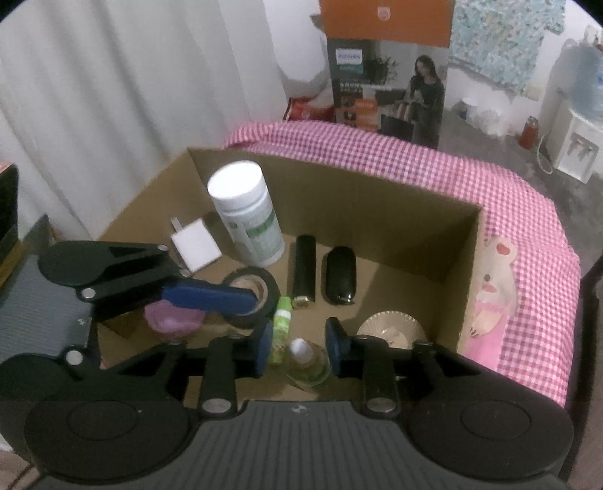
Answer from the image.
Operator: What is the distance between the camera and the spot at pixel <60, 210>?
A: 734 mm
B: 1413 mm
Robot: A
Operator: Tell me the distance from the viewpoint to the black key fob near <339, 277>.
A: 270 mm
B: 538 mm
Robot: A
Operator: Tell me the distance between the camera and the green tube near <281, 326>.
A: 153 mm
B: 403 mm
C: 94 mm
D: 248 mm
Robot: D
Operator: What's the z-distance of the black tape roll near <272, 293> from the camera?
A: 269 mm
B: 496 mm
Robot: A
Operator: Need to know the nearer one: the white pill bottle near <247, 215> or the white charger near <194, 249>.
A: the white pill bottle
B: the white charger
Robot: A
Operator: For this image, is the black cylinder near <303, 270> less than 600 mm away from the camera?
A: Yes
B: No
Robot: A
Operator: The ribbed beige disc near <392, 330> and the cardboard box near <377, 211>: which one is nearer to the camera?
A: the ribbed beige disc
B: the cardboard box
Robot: A
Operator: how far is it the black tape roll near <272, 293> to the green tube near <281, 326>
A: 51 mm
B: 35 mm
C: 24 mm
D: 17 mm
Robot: B
